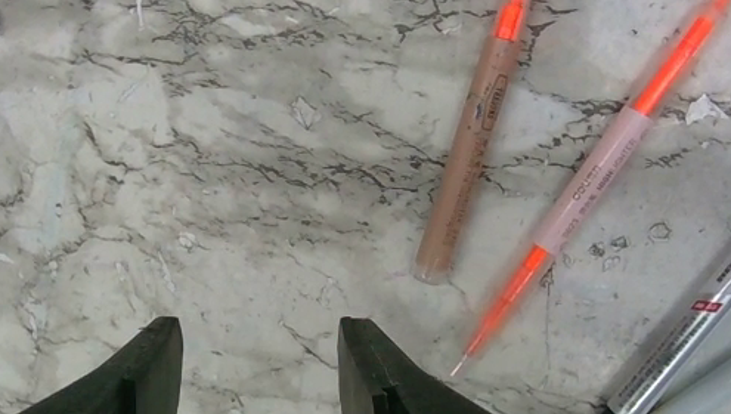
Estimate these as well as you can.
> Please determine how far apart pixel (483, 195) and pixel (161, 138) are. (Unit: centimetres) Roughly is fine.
They're about 12 cm apart.
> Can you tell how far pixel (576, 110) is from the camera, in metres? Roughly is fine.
Around 0.21 m.
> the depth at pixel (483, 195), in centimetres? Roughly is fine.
Depth: 22 cm.
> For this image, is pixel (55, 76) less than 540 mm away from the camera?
yes
